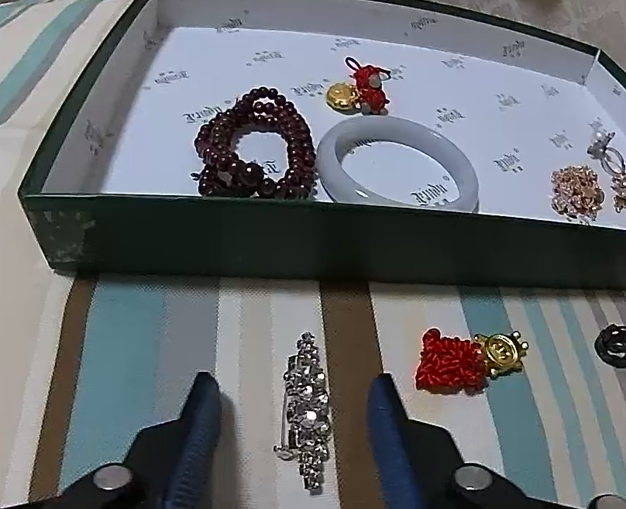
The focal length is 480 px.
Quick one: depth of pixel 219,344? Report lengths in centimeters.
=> 13.8 centimeters or so.
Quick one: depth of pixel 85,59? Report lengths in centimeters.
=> 24.3 centimeters or so.
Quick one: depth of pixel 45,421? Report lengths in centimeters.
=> 11.2 centimeters or so.
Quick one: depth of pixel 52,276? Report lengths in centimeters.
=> 14.4 centimeters or so.
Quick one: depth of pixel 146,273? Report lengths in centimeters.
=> 14.9 centimeters or so.
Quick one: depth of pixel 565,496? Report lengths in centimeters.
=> 11.7 centimeters or so.
